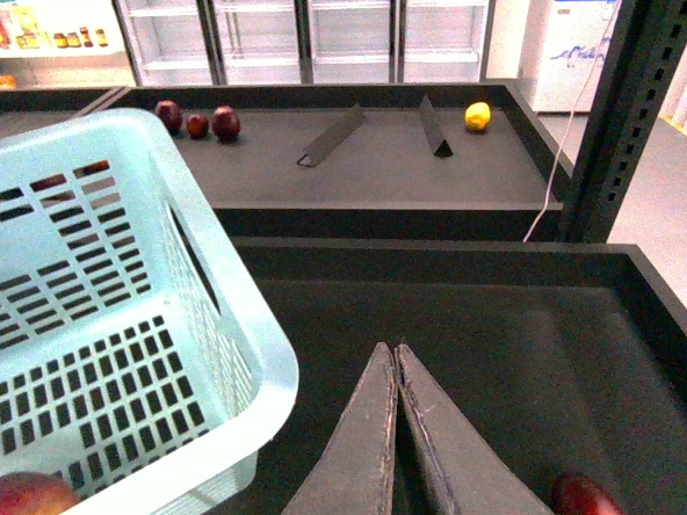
* **the yellow fruit at (478, 115) rearward offset from pixel (404, 364):** 1152mm
* **lens-to-dark post at (615, 113) distance:** 630mm
* **depth reading for the dark tray at (505, 357):** 629mm
* **pixel (671, 384) distance from viewpoint:** 580mm
* **greater camera distance (pixel (183, 418), pixel (648, 418)):** pixel (648, 418)
